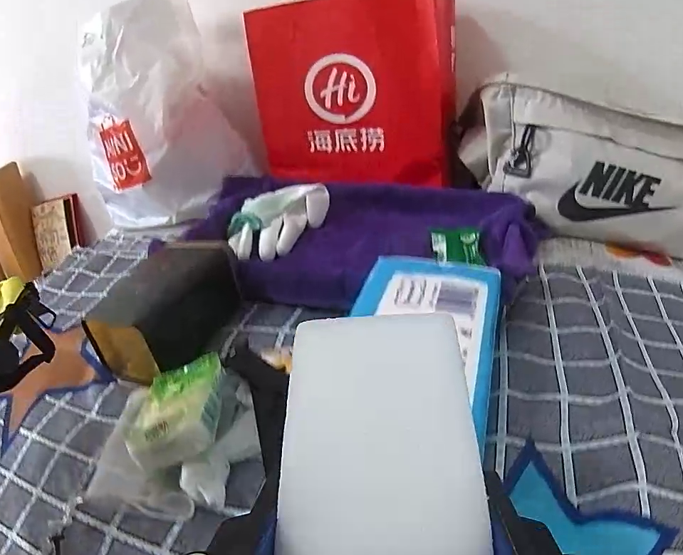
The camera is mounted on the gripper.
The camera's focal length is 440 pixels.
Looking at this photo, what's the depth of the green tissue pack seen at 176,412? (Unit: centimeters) From the lens, the green tissue pack seen at 176,412 is about 23.1 centimeters away.
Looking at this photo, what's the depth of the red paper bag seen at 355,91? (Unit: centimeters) From the lens, the red paper bag seen at 355,91 is about 47.8 centimeters away.
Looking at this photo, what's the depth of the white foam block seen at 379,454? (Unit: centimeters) From the lens, the white foam block seen at 379,454 is about 10.4 centimeters away.
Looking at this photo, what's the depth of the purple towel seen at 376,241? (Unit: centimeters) From the lens, the purple towel seen at 376,241 is about 46.0 centimeters away.
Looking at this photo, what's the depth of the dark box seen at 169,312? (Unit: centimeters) From the lens, the dark box seen at 169,312 is about 30.3 centimeters away.
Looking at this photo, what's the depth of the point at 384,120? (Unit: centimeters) From the lens, the point at 384,120 is about 48.5 centimeters away.
